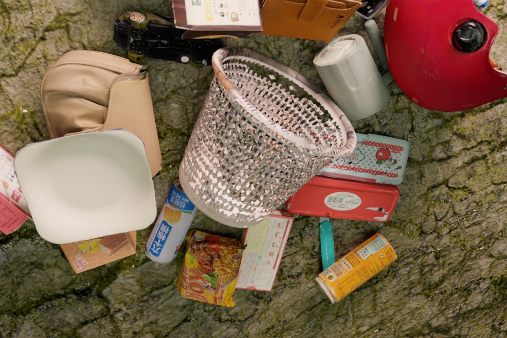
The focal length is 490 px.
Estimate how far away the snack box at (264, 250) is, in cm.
86.7
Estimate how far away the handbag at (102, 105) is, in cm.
69.1
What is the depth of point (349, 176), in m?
0.81
